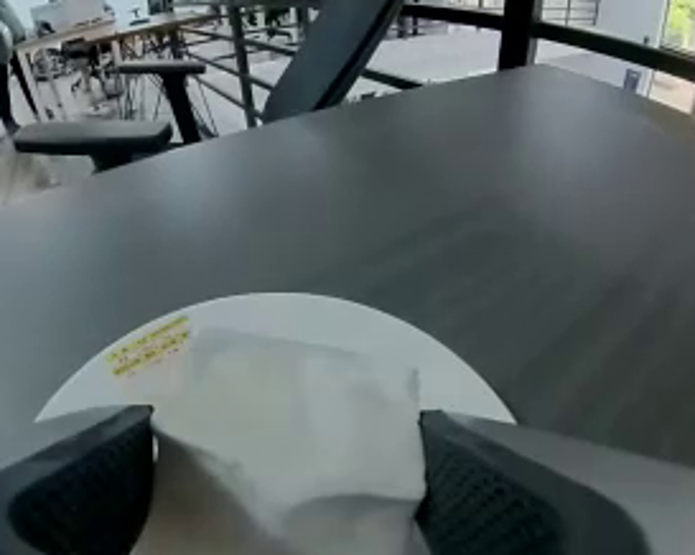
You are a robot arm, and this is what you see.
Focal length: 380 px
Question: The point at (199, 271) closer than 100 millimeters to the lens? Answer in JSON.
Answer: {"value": false}

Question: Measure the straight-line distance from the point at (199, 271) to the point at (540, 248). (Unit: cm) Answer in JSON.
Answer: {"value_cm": 18.4}

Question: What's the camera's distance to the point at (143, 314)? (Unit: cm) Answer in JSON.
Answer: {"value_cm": 16.7}

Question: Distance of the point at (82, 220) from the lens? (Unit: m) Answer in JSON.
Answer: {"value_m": 0.216}

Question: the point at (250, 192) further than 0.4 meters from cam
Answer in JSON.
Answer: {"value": false}

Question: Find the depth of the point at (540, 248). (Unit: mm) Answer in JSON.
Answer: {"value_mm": 205}

